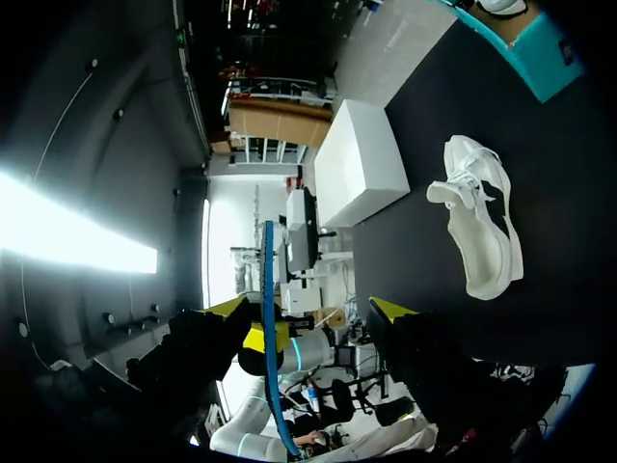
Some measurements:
Between the point at (247, 148) and the insole @ (268, 329), the one lying at greater depth is the point at (247, 148).
Between the point at (465, 341) and the point at (242, 207), the one lying at greater depth is the point at (242, 207).
Between the point at (287, 115) and the point at (298, 149), the one lying at greater depth is the point at (298, 149).
Between the point at (433, 199) and the point at (179, 179), the one lying at greater depth is the point at (179, 179).
